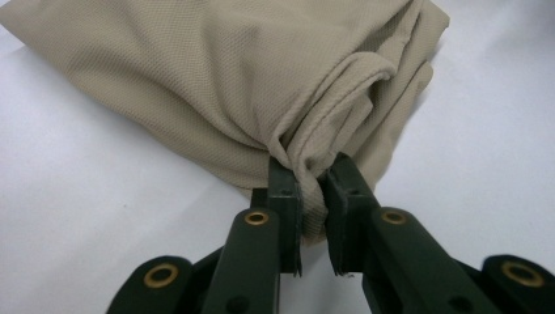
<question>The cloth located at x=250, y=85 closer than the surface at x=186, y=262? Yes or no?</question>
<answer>no</answer>
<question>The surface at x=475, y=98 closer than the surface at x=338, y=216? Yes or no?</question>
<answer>no</answer>
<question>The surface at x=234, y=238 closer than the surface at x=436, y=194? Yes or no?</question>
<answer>yes</answer>
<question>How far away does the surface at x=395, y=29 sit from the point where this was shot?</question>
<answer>About 11.2 cm from the camera.</answer>
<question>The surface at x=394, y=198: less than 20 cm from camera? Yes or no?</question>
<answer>yes</answer>
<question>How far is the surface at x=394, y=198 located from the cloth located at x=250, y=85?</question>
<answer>Just about 7.8 cm.</answer>
